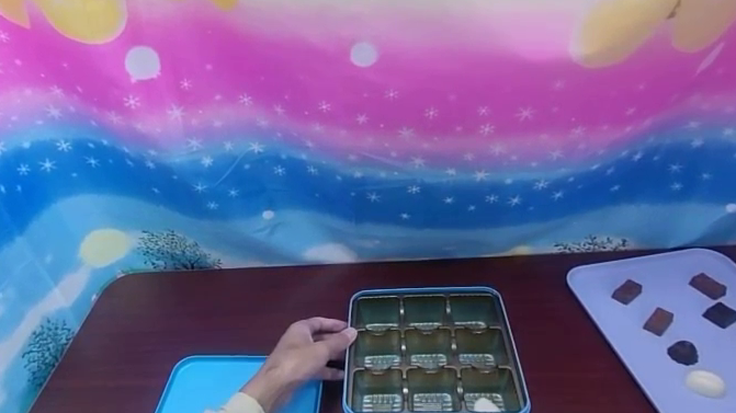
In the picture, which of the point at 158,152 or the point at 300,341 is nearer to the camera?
the point at 300,341

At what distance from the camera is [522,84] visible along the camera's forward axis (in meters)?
0.50

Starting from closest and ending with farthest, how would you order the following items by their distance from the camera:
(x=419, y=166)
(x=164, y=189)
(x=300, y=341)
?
(x=300, y=341)
(x=419, y=166)
(x=164, y=189)

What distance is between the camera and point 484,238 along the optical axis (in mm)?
722

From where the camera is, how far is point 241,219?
0.70 m

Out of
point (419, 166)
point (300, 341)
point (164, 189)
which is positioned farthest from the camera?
point (164, 189)

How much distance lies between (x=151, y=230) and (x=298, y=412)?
1.248 feet

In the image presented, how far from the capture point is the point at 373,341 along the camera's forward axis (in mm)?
620

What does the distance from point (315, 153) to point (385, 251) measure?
8.01 inches

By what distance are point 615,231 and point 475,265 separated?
0.663 feet

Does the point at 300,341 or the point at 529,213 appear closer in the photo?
the point at 300,341

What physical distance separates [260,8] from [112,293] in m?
0.52

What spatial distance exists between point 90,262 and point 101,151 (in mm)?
202

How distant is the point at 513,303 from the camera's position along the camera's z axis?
0.69 metres

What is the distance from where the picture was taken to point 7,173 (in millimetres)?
600

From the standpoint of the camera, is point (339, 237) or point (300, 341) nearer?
point (300, 341)

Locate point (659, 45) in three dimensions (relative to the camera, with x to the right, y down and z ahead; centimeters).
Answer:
(26.8, -16.5, 48.3)

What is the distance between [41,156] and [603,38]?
66.4 centimetres

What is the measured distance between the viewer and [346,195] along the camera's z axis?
65.4 cm

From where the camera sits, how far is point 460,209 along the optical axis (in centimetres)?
65.5

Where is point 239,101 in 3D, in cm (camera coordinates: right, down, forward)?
(-15.2, -13.9, 60.3)

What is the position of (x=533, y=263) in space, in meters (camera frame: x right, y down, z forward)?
(0.239, 0.091, 0.761)

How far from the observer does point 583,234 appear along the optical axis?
75.8 centimetres
